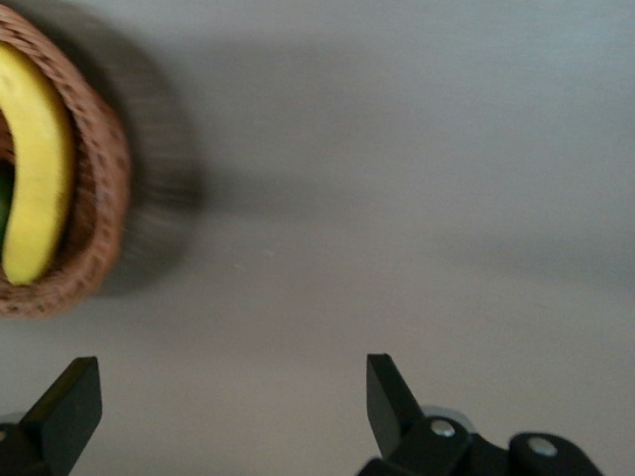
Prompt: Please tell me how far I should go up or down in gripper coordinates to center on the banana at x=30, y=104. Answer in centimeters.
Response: 10.8 centimeters up

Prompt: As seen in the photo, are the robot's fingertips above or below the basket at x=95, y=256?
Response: below

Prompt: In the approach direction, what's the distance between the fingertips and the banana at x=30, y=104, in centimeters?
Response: around 16.3 centimeters

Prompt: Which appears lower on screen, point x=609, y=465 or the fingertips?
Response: point x=609, y=465

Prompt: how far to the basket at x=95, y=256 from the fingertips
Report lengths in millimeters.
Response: around 190 millimeters

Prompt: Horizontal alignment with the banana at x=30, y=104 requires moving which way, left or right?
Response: left

